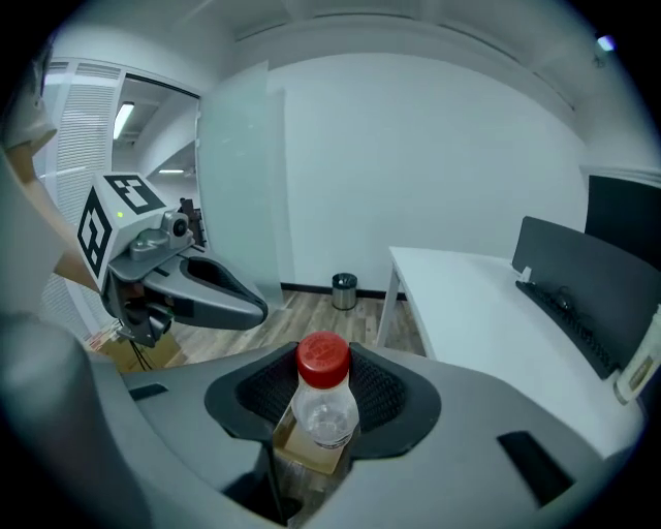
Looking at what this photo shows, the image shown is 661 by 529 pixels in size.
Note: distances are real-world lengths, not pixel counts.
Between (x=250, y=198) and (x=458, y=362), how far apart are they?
1535mm

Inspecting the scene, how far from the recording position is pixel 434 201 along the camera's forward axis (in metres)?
1.13

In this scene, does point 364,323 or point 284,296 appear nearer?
point 364,323

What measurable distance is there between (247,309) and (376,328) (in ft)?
4.25

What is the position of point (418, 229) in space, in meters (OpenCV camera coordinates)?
(0.793, -0.318, 1.257)

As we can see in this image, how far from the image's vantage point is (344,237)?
1.44 metres

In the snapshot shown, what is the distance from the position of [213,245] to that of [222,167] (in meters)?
0.82

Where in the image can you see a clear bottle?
[325, 407]

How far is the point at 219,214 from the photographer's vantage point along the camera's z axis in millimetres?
1319

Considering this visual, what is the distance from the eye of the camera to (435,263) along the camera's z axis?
0.55m

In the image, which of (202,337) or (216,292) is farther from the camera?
(202,337)

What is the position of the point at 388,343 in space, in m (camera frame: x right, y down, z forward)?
(0.451, 0.591, 1.071)

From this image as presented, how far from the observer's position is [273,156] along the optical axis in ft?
3.88

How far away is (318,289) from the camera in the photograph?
171.3cm

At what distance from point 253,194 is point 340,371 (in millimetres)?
1438

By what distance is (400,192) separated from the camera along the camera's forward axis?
118.0 centimetres

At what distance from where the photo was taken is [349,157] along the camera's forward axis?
1162 millimetres
